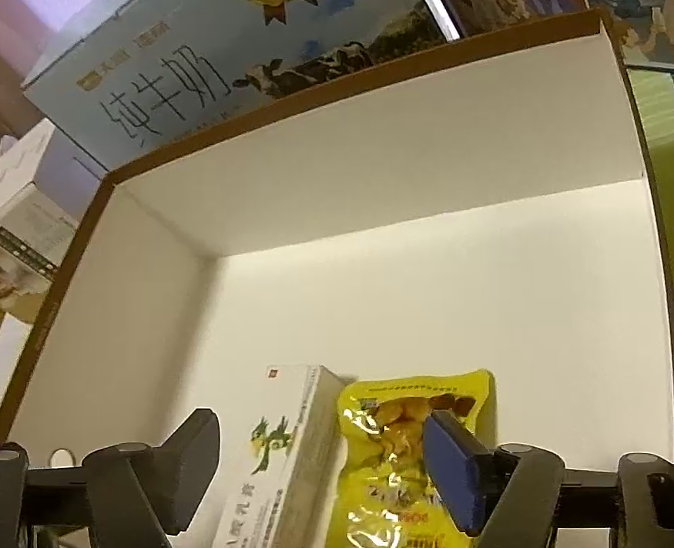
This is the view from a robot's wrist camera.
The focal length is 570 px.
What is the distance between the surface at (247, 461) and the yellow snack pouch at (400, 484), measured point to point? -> Around 0.089 metres
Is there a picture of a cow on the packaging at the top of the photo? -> Yes, a black and white cow is shown on the packaging.
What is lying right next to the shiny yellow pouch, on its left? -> A slim white box
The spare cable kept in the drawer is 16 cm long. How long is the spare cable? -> 16 cm
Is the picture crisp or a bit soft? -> The picture is a bit soft, with fine print hard to read.
